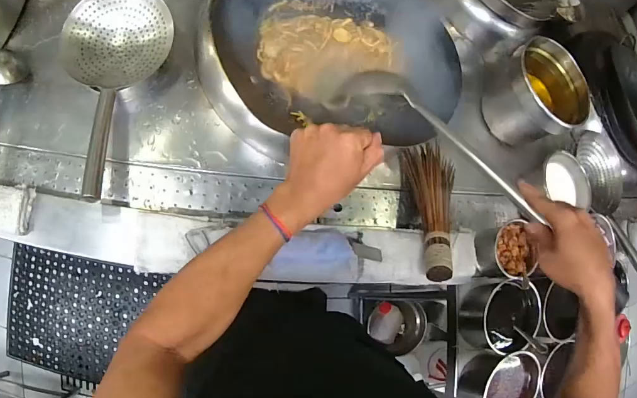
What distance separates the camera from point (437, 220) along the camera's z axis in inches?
26.95

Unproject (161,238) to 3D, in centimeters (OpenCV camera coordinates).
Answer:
(-25.3, 7.1, 59.4)

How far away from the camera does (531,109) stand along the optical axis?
2.381 feet

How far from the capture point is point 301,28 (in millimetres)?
639

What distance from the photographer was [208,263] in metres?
0.387

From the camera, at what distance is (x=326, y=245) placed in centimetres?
62.5

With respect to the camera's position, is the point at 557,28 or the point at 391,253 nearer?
the point at 391,253

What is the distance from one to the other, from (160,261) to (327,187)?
13.03 inches

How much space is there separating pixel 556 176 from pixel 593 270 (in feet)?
1.698

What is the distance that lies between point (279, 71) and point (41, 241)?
20.40 inches

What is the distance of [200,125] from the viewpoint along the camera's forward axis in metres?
0.708

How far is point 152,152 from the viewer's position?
0.679 metres

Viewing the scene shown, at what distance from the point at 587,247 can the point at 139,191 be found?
2.266ft

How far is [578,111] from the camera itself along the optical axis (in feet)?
2.469

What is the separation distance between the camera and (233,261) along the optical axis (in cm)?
39.5

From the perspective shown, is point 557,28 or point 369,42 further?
point 557,28

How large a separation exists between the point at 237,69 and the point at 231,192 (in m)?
0.241

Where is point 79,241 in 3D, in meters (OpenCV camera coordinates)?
(-0.407, 0.088, 0.575)

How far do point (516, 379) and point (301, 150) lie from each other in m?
0.632

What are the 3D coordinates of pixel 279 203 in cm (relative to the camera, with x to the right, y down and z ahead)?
(-4.3, 0.6, 42.9)
